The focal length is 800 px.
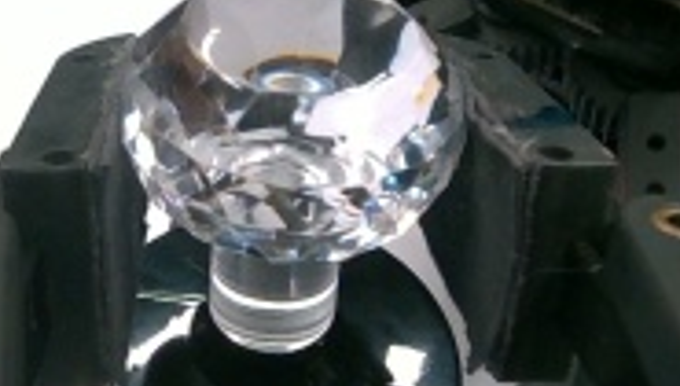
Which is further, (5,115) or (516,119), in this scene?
(5,115)

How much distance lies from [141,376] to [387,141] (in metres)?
0.048

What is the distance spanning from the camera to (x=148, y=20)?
0.417 m

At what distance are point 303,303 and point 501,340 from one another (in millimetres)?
22

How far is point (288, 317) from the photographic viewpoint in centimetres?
9.5

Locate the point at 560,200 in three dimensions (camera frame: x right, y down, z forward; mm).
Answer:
(21, 1, 83)

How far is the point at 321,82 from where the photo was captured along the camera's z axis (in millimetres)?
76

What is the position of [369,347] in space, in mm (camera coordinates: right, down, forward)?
(3, 20, 106)

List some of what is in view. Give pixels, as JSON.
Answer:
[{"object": "stamp", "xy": [292, 266]}]

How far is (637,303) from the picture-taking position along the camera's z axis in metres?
0.074

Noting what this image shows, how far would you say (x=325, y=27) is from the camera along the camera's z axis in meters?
0.080

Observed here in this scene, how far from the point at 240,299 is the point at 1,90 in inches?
12.18

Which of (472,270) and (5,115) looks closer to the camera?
(472,270)

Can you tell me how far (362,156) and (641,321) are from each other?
0.092 feet

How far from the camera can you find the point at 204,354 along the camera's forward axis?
101 mm

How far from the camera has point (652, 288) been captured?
0.072m

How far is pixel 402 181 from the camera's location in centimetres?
7.9
